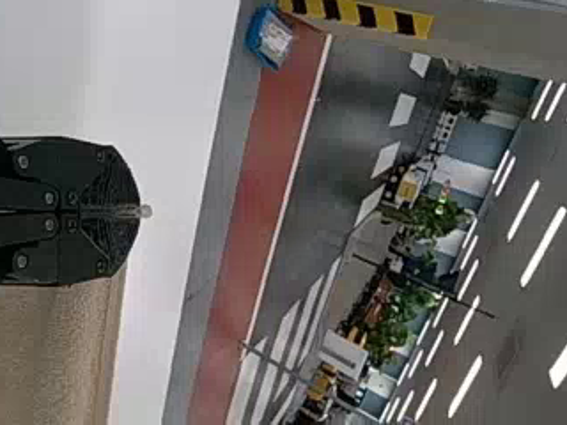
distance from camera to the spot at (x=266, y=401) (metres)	5.931
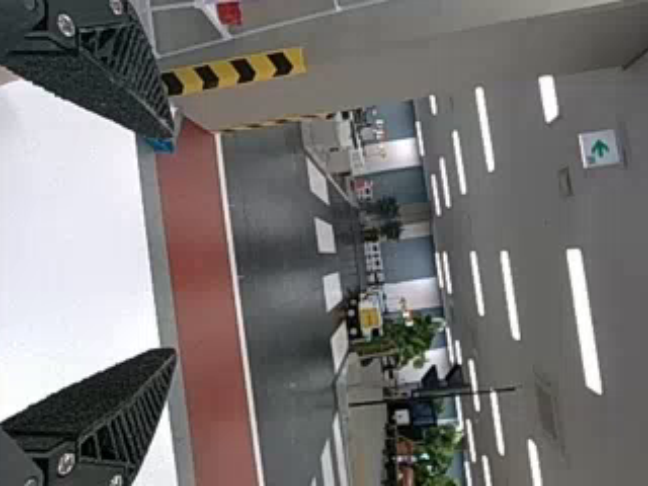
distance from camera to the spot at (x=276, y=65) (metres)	2.169
